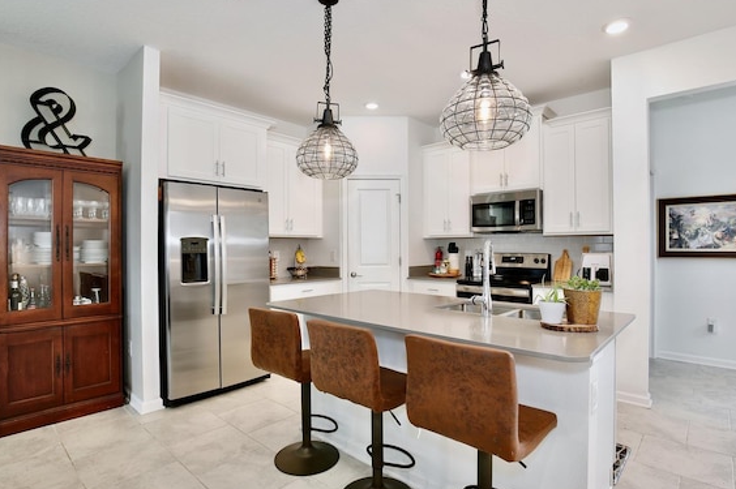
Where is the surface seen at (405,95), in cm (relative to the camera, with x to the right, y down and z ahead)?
(38, -152, 413)

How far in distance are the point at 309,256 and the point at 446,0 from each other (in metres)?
3.36

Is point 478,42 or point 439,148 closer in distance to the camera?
point 478,42

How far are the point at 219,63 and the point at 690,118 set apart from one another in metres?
4.70

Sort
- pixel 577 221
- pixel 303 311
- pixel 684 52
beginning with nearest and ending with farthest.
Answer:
1. pixel 303 311
2. pixel 684 52
3. pixel 577 221

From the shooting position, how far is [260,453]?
101 inches

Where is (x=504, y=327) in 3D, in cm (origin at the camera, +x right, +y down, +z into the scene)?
(63, 38, 188)

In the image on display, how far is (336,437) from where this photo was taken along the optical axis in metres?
2.66

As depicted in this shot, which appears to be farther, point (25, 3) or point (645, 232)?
point (645, 232)

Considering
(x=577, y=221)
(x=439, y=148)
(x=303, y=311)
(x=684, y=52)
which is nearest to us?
(x=303, y=311)

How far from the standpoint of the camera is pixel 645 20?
274cm

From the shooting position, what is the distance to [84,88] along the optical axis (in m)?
3.47

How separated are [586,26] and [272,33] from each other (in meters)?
2.21

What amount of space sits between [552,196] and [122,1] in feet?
12.4

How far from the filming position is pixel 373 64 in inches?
134

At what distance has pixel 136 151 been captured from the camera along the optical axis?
3.22 metres

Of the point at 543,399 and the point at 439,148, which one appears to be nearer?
the point at 543,399

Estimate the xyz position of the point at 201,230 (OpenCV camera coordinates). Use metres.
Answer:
(-1.40, -0.12, 3.43)

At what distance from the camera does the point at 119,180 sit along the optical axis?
3266mm

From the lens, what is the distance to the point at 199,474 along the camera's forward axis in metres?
2.34

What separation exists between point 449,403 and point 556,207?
119 inches

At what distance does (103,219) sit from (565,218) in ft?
13.2

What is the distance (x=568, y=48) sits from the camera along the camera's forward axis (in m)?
3.15
